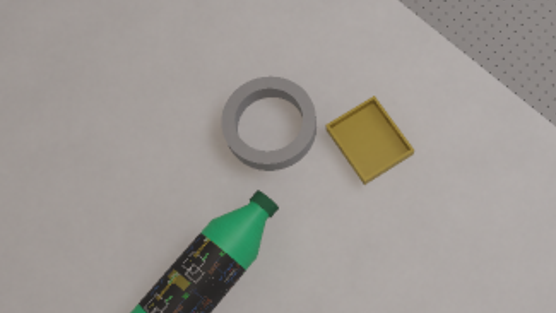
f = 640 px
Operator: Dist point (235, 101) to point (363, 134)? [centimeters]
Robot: 15.0
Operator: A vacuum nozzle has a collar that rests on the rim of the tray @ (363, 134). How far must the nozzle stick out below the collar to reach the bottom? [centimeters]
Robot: 1.1
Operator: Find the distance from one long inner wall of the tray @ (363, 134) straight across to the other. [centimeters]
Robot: 6.0
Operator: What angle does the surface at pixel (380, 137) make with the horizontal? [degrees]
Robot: 0
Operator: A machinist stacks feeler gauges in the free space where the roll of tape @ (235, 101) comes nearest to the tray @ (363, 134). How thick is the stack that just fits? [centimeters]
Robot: 1.0
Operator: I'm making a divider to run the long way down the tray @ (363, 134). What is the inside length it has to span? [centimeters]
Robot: 7.3
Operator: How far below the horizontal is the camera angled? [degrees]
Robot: 69
